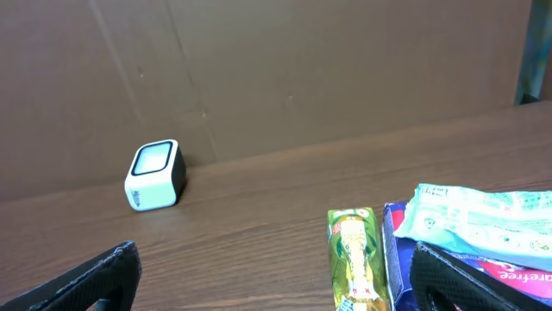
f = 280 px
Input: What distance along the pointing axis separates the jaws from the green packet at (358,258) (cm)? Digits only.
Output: 12.8
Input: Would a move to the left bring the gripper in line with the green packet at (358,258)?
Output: No.
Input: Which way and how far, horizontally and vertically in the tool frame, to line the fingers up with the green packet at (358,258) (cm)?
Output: right: 8.0, then down: 12.8
